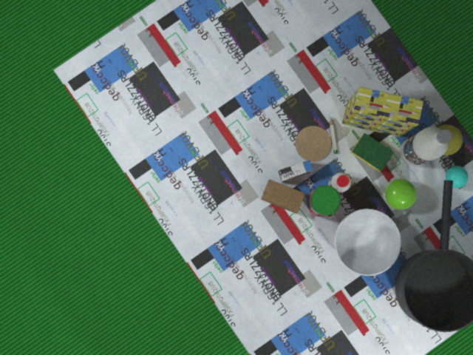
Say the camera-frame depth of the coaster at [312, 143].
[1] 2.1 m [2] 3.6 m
1
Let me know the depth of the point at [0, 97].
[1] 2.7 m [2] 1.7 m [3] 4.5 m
1
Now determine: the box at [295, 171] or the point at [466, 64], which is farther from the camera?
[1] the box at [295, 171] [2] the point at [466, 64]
2
